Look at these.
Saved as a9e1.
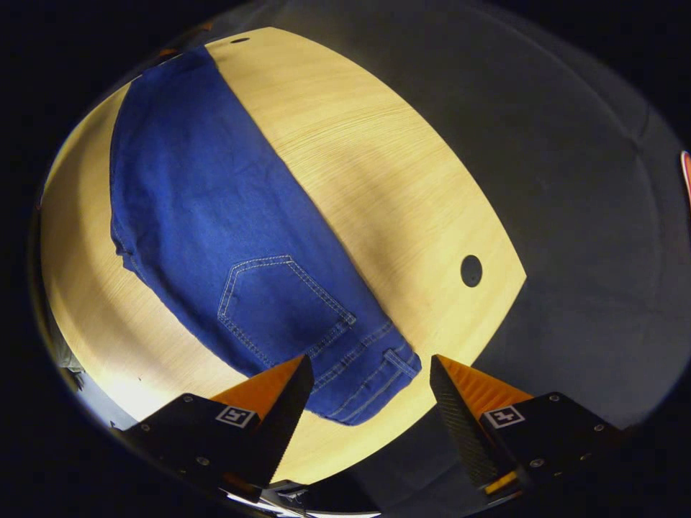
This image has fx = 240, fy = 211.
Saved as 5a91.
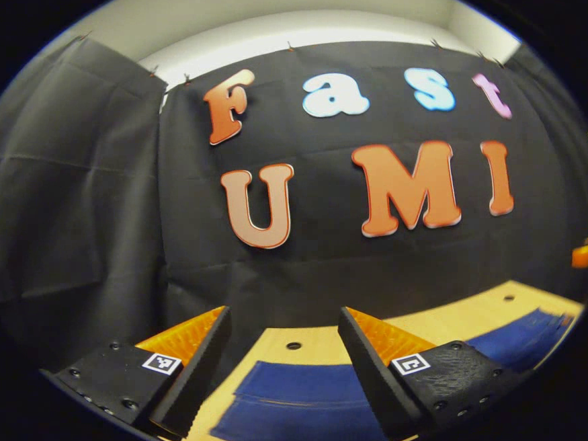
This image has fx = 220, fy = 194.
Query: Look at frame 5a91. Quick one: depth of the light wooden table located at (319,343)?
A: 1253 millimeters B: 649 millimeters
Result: B
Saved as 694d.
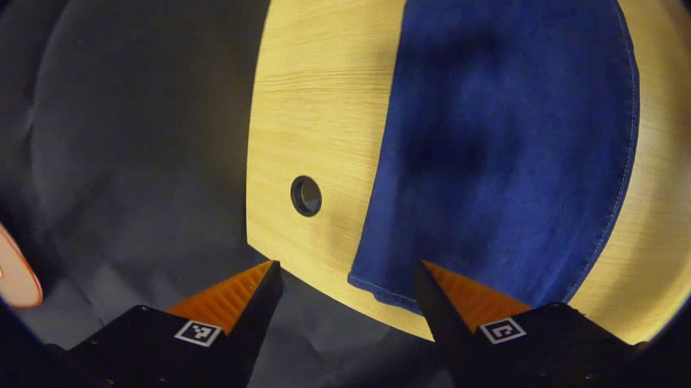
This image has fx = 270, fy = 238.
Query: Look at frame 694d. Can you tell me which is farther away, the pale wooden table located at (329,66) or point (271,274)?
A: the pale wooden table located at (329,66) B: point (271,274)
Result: A
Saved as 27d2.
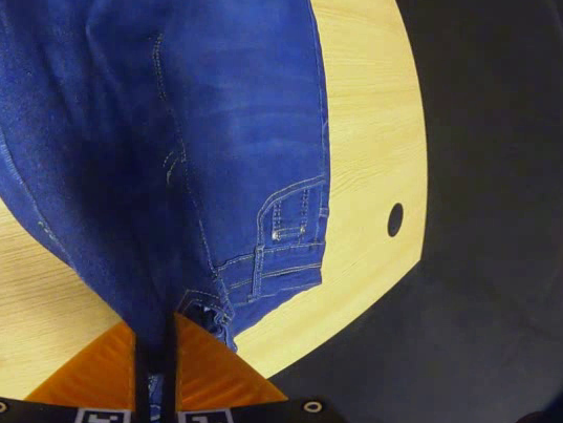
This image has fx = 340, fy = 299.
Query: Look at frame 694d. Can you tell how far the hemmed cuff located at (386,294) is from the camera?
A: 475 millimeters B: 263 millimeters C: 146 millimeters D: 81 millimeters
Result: B
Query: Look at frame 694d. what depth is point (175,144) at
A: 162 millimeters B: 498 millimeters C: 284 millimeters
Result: C
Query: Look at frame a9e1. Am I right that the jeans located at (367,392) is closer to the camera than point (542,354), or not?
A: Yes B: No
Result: A
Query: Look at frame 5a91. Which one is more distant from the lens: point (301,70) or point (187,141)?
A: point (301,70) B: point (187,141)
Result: B
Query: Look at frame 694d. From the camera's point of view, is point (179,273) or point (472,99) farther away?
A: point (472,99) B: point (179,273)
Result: B
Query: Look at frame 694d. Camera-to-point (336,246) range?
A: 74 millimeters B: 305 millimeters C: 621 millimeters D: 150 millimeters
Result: B
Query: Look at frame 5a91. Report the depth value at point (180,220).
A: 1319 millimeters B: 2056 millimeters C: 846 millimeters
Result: C
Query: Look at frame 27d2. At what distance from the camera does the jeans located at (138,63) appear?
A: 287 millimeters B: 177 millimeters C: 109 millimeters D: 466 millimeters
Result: B
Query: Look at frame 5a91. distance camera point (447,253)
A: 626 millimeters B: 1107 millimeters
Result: A
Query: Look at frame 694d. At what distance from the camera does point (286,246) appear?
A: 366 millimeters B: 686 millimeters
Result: A
